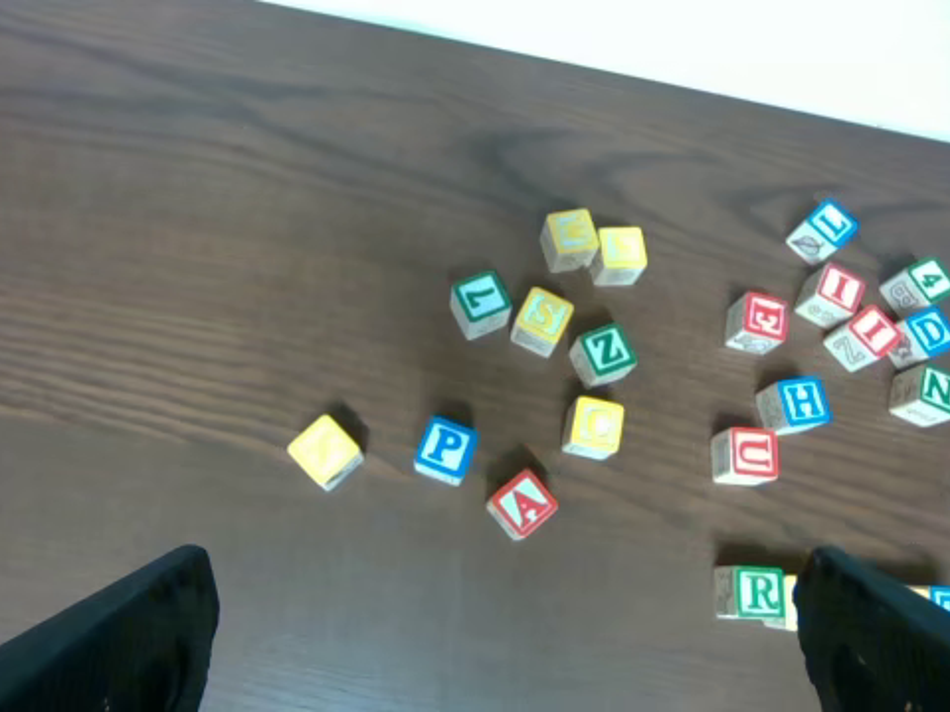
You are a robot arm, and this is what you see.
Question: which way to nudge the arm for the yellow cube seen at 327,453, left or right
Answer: left

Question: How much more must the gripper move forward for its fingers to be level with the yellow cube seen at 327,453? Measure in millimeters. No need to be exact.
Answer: 235 mm

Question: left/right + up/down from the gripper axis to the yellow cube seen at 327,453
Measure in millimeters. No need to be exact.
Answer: 99 mm to the left, 140 mm down

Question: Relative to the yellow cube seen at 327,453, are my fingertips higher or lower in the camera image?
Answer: lower

